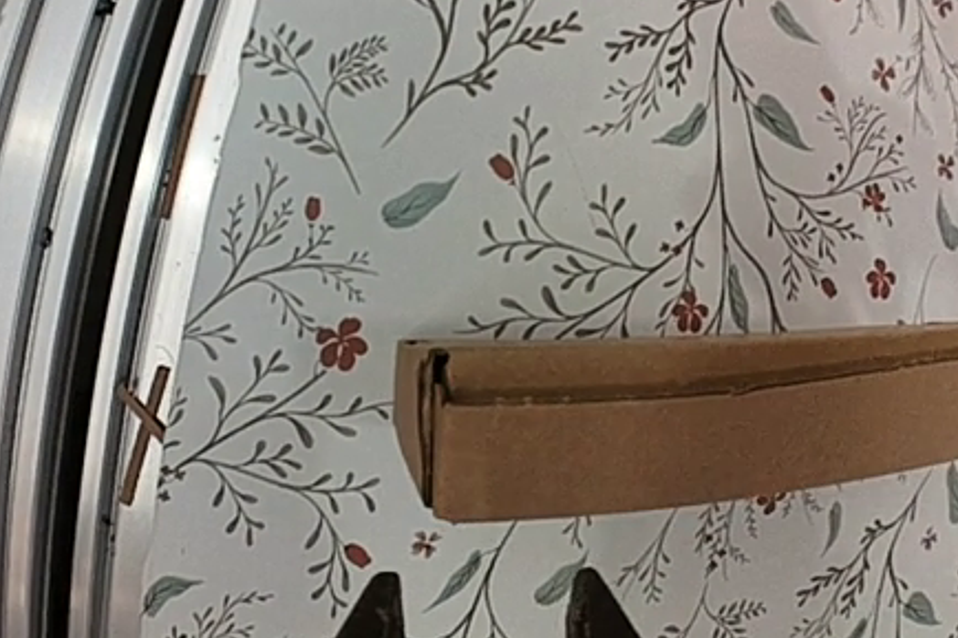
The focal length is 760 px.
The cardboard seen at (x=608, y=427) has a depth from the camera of 12 cm.
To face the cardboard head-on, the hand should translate 2 cm to the right and 0 cm up.
